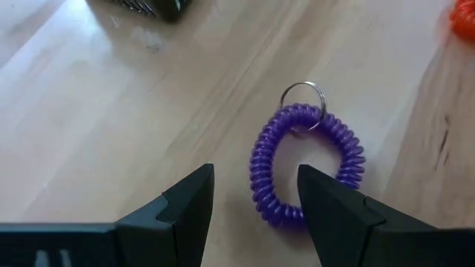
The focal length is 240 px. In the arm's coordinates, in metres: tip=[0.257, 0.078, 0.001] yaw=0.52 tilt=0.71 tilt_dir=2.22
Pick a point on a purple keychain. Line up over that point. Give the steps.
Purple keychain: at (263, 165)
Where the gripper would land: (261, 177)
Error right in the image ~ 0.002 m
Error up in the image ~ 0.005 m
Image right, in the arm's axes = (cos(yaw), sin(yaw)) = (cos(0.52), sin(0.52)) = (0.868, 0.497)
Image up, in the arm's axes = (-sin(yaw), cos(yaw)) = (-0.497, 0.868)
Move = error right * image right + error up * image up = 0.002 * (0.868, 0.497) + 0.005 * (-0.497, 0.868) = (-0.001, 0.005) m
New position = tip + move = (0.257, 0.078) + (-0.001, 0.005) = (0.256, 0.083) m
Distance to move = sqrt((-0.001)**2 + 0.005**2) = 0.005 m
Lined up before moving (within 0.02 m)? 0.005 < 0.02, so yes
